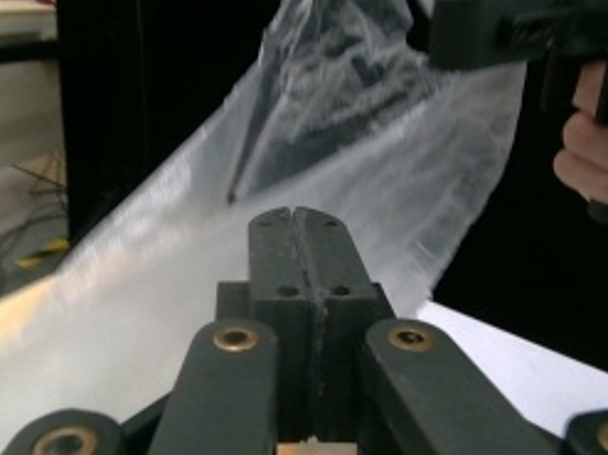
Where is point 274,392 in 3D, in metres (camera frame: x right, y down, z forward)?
(-0.004, 0.019, 0.062)

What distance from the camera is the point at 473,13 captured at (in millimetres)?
163

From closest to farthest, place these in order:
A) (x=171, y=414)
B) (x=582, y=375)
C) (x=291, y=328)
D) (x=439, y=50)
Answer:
(x=171, y=414) < (x=291, y=328) < (x=439, y=50) < (x=582, y=375)

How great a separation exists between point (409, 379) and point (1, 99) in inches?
70.60

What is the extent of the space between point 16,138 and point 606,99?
1.78 m

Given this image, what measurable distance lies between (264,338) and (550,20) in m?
0.15

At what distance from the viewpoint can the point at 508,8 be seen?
0.17 meters

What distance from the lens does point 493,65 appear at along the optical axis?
0.563ft

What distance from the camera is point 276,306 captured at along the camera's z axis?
3.16 inches

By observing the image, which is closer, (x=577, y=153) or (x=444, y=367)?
(x=444, y=367)

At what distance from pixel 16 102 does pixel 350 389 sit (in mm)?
1811

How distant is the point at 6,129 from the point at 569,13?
1756mm

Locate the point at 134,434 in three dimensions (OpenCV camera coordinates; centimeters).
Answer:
(-2.0, 2.5, 6.2)

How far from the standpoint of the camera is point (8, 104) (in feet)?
5.13

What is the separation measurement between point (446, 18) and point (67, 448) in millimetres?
158

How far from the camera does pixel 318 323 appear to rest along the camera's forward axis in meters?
0.08

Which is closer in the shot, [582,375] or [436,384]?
[436,384]

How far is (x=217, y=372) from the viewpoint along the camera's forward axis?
0.06 meters

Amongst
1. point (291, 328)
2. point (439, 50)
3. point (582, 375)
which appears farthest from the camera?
point (582, 375)

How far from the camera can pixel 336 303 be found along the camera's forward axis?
0.264 ft

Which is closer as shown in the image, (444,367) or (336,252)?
(444,367)

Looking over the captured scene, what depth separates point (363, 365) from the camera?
0.243ft

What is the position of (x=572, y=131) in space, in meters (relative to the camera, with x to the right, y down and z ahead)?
(0.109, -0.040, 0.233)
